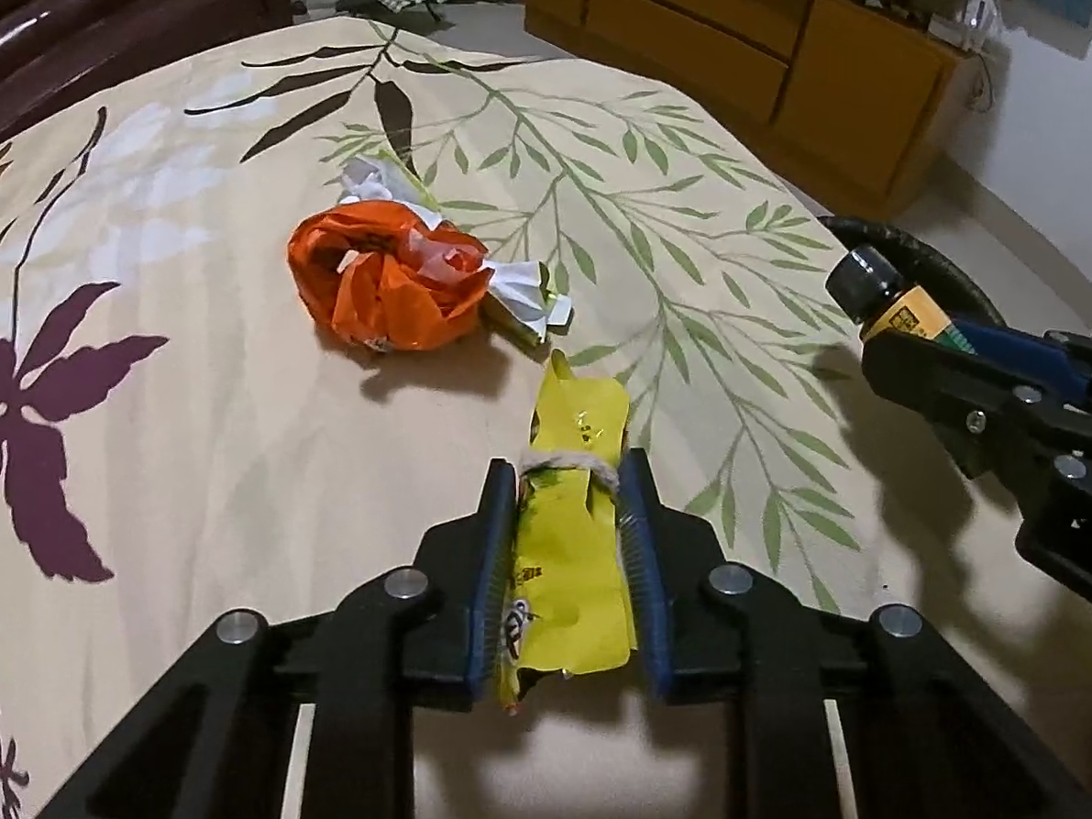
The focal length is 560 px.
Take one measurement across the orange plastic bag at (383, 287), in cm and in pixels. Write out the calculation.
Actual size ~ 4.1 cm
Edges: (367, 350), (405, 204)
Size in the image = sqrt((405 - 367)**2 + (350 - 204)**2) = 151 px
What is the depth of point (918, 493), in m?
0.141
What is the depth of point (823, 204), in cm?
124.7
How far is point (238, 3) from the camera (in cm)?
123.8
